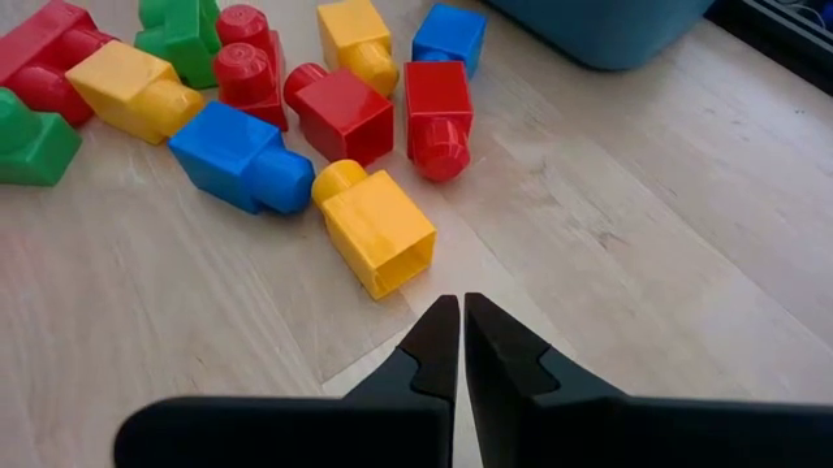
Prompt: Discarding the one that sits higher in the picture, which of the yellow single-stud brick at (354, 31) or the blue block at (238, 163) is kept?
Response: the blue block

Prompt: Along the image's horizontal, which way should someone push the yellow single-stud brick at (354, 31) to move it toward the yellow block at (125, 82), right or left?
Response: left

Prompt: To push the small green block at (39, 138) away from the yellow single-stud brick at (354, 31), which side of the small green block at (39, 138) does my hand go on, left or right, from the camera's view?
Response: right

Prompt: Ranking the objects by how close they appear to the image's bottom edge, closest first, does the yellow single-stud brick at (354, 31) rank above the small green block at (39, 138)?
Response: no

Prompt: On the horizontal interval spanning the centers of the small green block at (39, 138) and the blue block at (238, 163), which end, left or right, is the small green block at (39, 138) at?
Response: left

